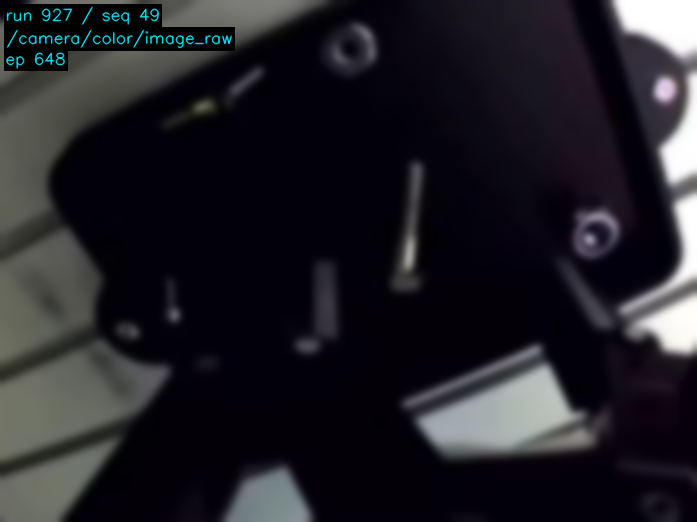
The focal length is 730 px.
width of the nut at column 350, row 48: 2cm.
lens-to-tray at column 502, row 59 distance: 24cm.
